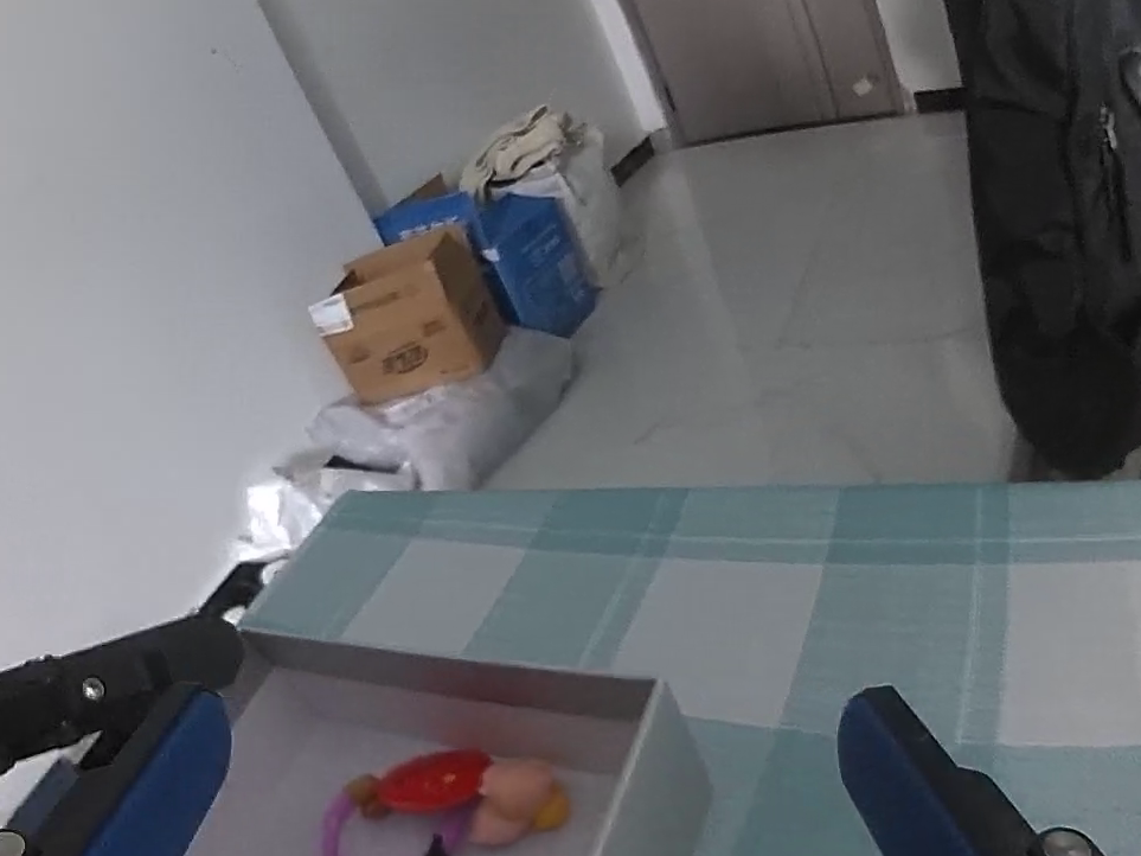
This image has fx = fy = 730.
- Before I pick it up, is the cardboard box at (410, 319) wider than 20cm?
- Yes.
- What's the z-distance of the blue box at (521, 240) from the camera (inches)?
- About 53in.
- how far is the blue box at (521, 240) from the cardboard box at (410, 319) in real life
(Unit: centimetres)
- About 32cm.
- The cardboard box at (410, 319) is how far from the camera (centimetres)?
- About 116cm.
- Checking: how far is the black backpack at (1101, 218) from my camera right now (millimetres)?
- About 275mm.
